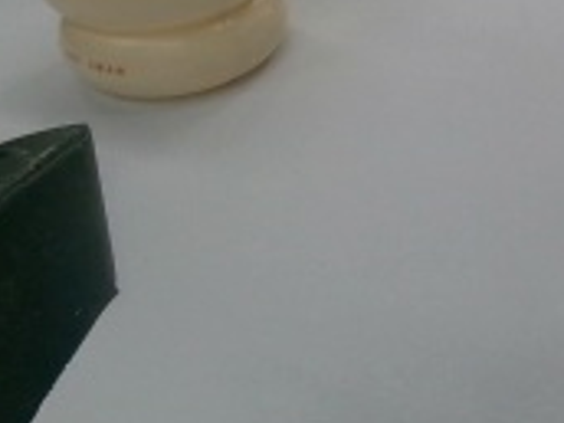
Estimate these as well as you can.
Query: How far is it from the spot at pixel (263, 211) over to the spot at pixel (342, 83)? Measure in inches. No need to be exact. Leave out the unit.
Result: 3
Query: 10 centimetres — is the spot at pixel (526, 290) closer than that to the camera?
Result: No.
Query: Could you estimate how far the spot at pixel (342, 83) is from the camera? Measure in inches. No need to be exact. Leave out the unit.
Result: 12
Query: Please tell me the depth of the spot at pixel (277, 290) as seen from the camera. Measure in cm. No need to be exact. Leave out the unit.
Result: 23
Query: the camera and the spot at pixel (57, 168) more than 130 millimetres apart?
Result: No.
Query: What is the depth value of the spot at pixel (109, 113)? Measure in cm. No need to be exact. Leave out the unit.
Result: 32
